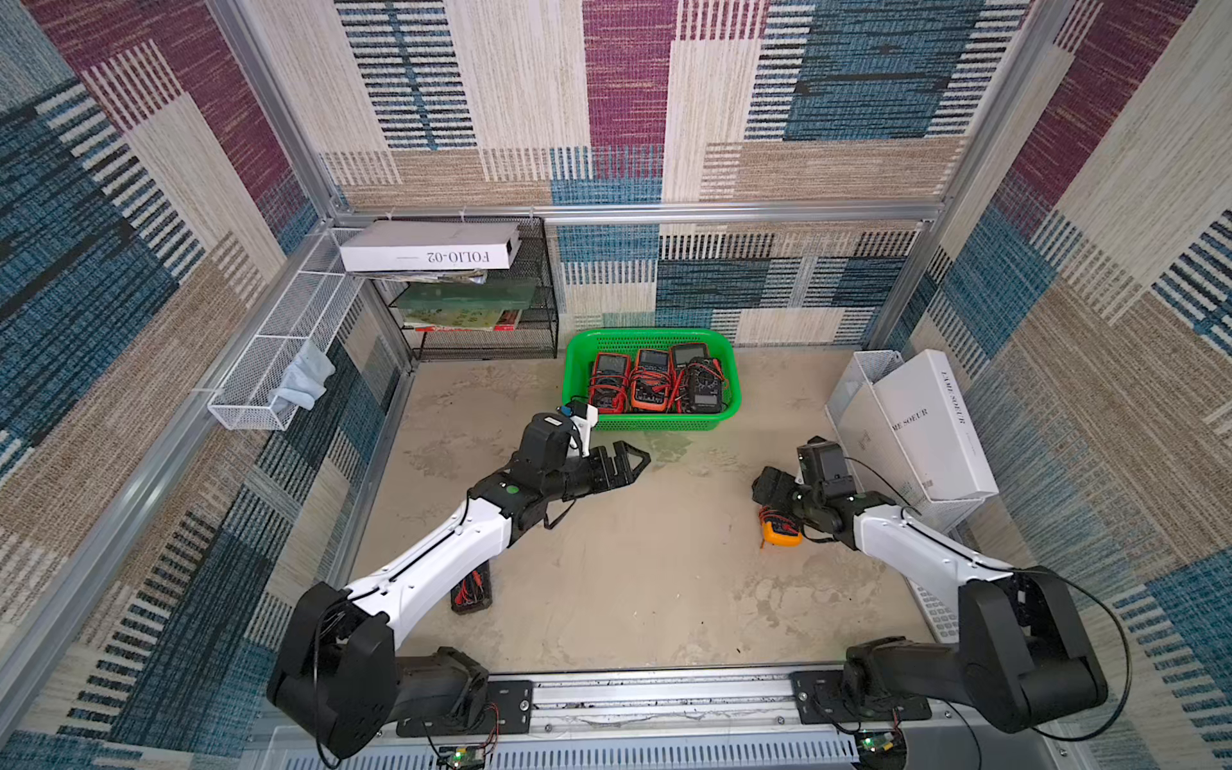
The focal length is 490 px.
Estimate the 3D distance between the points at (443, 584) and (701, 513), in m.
0.566
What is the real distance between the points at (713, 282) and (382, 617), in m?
0.933
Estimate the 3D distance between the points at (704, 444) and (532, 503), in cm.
53.5
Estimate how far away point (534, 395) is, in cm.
115.7
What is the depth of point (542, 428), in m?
0.629
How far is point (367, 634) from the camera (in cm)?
41.1
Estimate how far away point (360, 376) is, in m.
1.068
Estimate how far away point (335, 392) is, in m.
0.976
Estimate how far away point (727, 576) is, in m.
0.879
